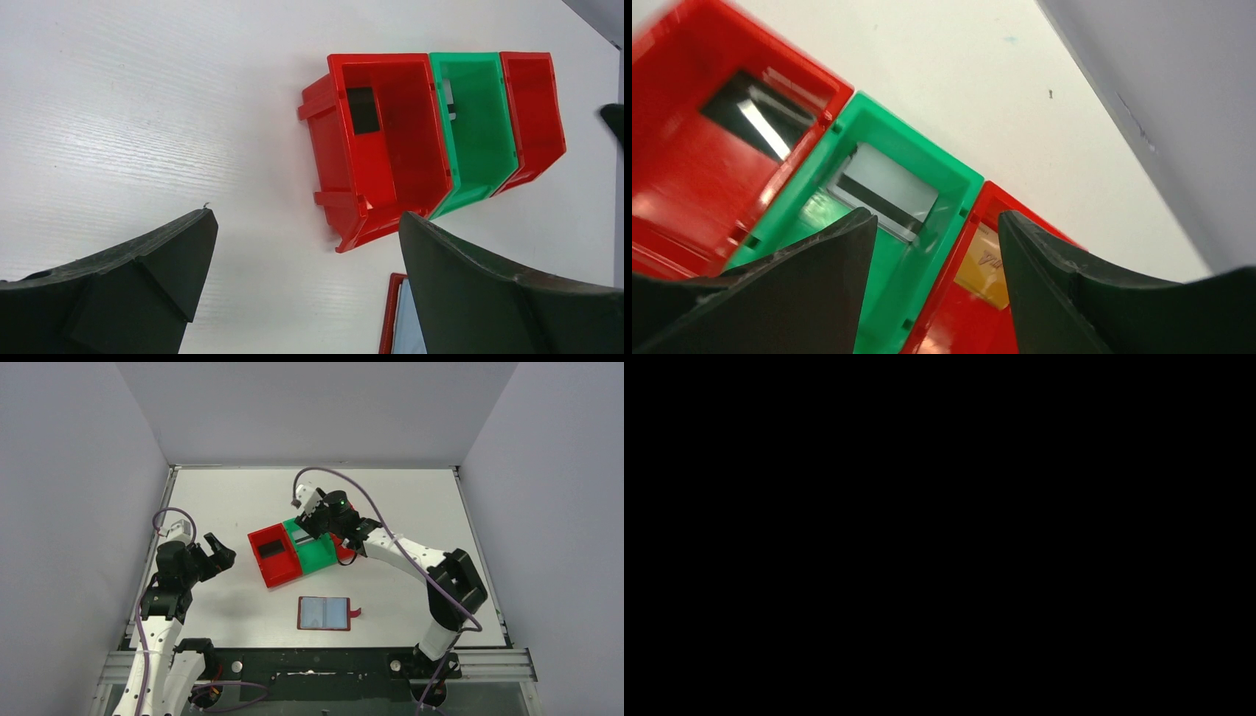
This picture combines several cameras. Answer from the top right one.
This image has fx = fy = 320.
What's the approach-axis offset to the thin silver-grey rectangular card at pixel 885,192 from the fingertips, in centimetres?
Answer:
9.3 centimetres
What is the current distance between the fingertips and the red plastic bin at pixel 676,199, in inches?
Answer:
8.9 inches
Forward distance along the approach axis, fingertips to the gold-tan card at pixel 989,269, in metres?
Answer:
0.047 metres
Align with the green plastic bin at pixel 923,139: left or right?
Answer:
left
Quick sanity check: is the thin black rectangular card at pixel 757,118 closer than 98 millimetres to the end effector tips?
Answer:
nope
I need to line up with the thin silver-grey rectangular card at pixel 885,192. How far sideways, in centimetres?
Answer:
4.8 centimetres left
